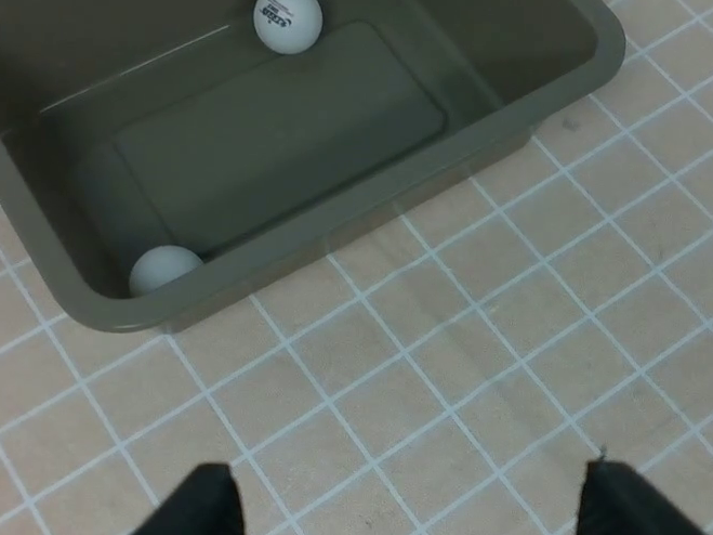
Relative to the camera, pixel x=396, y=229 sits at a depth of 548mm.
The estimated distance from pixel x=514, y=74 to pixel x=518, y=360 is 172mm.
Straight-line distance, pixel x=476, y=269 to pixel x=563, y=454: 113mm.
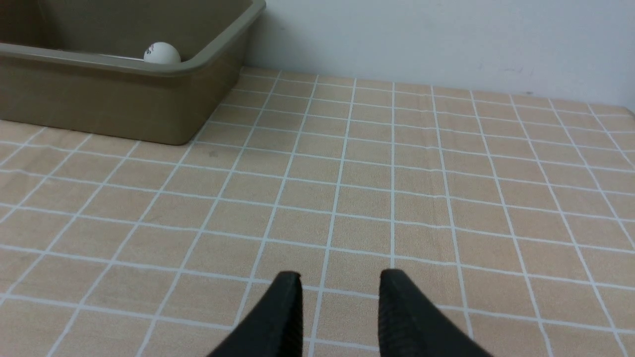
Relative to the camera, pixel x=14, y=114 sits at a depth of 427mm.
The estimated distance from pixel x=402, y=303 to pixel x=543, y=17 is 522mm.
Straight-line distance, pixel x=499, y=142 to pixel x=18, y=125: 480mm.
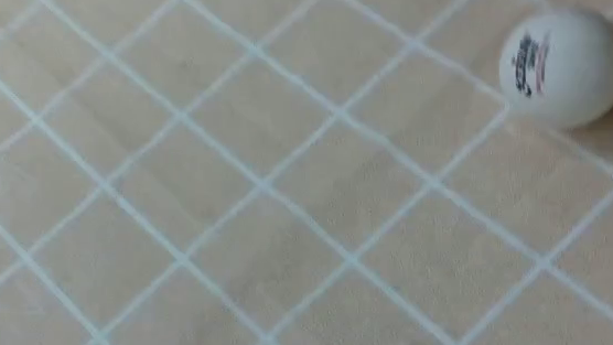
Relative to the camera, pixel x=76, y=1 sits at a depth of 432mm.
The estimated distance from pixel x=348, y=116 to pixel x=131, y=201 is 86mm.
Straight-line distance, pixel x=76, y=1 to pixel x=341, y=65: 127mm.
